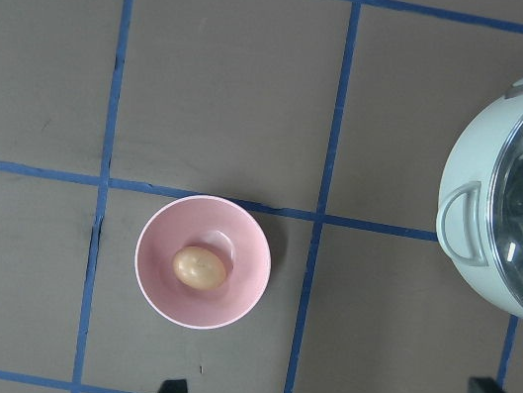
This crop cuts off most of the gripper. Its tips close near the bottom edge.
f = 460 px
the egg offset left or right of the gripper - left: 11 cm
the egg approach-axis distance ahead of gripper - 32 cm
